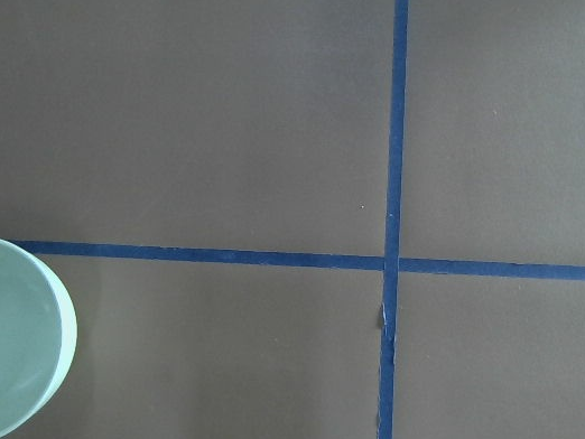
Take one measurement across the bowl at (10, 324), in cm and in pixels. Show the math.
True size ≈ 12.2 cm
Edge pixels: (10, 243), (10, 431)
Apparent size = 431 - 243 = 188 px
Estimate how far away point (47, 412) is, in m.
0.386
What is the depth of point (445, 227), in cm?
37.7
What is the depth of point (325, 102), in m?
0.395
